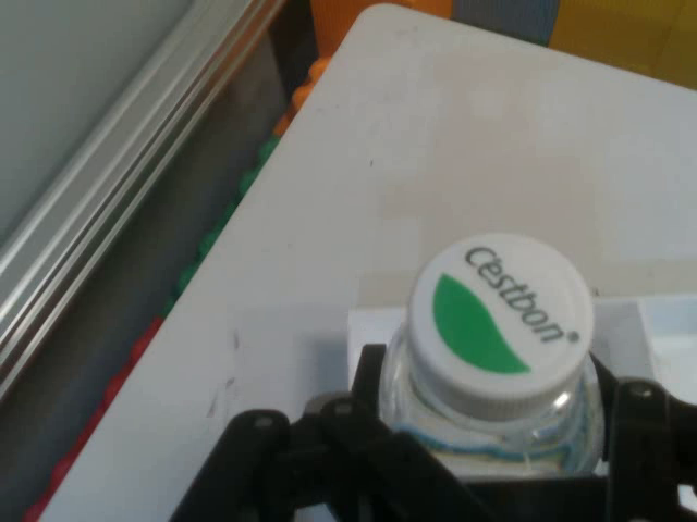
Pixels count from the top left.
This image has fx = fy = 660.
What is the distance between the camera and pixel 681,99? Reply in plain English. In camera coordinates, pixel 681,99 has a depth of 61.6 cm.
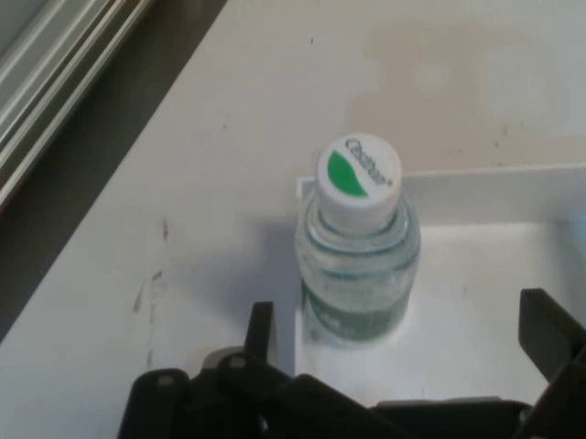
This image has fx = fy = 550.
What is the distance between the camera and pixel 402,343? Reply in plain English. In camera coordinates, pixel 402,343 has a depth of 35.9 cm.
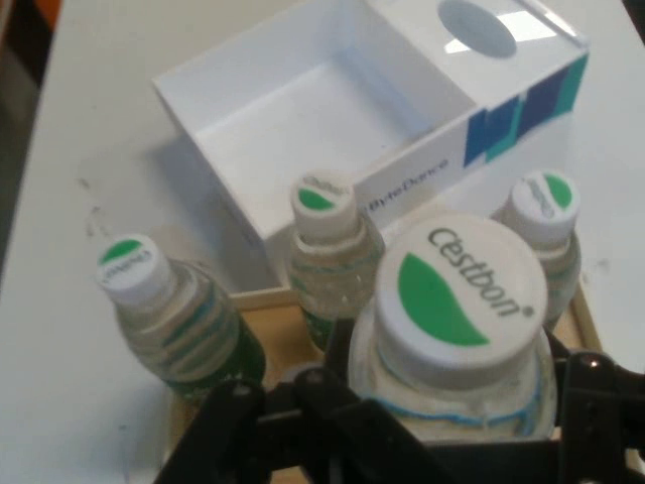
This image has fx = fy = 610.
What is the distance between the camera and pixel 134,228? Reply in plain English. In camera coordinates, pixel 134,228 has a depth of 53.8 cm.
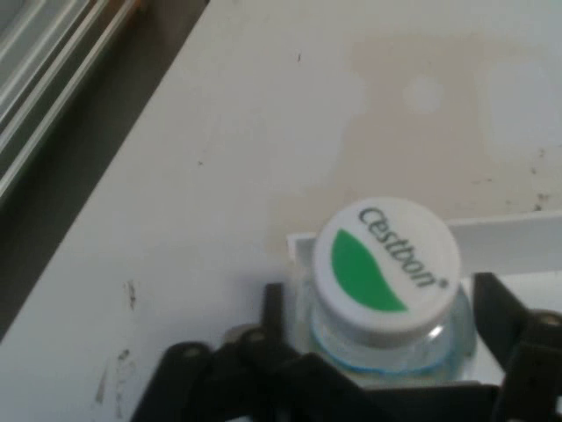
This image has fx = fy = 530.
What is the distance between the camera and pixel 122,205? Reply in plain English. In camera coordinates, pixel 122,205 has a depth of 35.6 cm.
